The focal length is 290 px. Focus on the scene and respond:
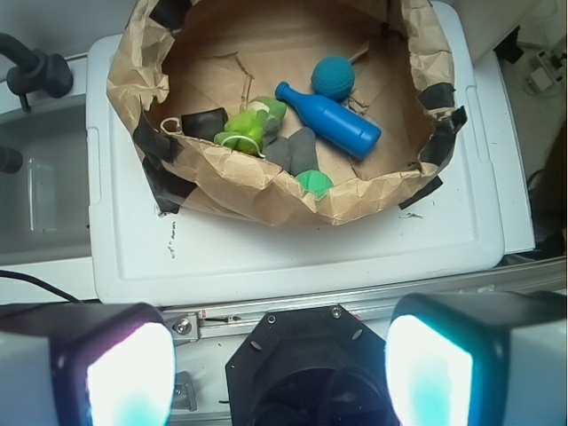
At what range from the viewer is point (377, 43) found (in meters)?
0.296

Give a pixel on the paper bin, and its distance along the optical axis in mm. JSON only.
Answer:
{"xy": [223, 173], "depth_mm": 188}

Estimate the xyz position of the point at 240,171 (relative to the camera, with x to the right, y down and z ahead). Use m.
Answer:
(-0.019, -0.029, 0.188)

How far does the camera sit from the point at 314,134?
0.289 metres

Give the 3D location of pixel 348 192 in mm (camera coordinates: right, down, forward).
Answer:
(53, -17, 196)

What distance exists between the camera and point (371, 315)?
297mm

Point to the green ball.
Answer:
(312,184)

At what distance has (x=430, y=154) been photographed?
191 millimetres

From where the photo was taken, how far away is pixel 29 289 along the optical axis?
326 millimetres

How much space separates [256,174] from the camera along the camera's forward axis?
0.612 feet

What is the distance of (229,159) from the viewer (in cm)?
18.9

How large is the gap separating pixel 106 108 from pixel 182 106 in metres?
0.099

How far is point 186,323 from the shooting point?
300mm
